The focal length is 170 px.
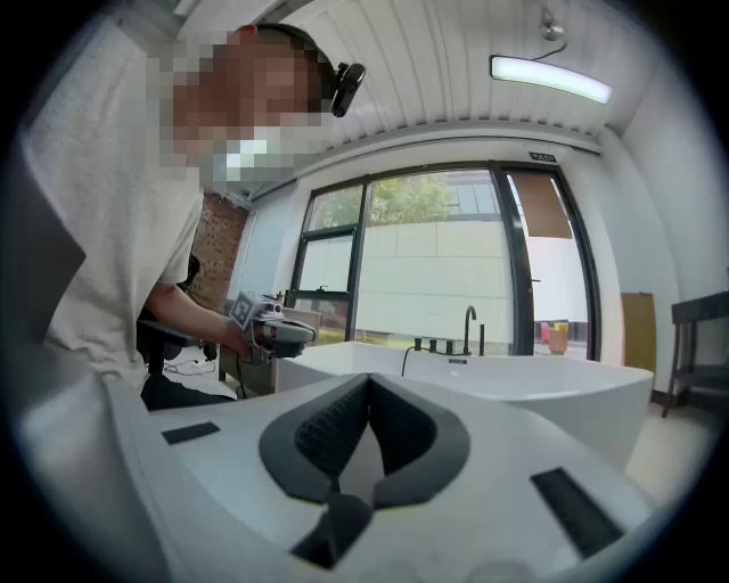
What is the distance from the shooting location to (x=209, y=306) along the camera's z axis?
2359 millimetres

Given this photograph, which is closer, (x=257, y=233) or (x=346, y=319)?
(x=346, y=319)

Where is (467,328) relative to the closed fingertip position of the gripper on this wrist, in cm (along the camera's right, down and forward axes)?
(64.3, 19.8, 85.9)

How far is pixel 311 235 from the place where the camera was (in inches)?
92.63

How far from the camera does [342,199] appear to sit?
2327mm

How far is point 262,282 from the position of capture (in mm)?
2198

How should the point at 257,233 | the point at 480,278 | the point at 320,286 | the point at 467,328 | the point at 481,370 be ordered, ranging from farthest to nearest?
the point at 257,233 → the point at 320,286 → the point at 480,278 → the point at 467,328 → the point at 481,370

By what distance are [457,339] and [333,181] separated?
2.690m

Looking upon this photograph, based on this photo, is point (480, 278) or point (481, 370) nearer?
point (481, 370)

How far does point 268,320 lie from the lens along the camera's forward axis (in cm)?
32.9

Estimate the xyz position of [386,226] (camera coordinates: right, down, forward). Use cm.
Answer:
(24.5, -73.9, 194.7)

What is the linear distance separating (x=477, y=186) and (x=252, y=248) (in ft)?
11.132

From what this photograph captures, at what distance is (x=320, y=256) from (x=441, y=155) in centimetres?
200.6

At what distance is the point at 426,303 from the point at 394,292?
1.128 feet

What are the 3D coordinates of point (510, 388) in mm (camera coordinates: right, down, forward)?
(822, 571, 715)

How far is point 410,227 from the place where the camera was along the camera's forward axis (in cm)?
182.1

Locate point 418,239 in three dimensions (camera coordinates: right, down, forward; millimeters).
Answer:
(565, -524, 1756)

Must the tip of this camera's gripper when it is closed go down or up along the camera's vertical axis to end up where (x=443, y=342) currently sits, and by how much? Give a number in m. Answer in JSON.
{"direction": "down", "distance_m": 0.440}

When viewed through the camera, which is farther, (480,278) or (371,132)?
(371,132)

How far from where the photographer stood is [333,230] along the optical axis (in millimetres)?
2197

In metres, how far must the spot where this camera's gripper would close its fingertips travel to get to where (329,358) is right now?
0.912

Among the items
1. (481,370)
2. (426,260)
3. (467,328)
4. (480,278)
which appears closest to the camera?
(481,370)

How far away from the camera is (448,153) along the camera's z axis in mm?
1590

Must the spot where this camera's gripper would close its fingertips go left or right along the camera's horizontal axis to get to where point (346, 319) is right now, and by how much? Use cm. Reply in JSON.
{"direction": "left", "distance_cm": 20.1}

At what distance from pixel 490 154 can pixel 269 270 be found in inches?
124.76

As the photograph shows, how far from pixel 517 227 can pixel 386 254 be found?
140.5 cm

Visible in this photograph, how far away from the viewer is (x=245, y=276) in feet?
8.138
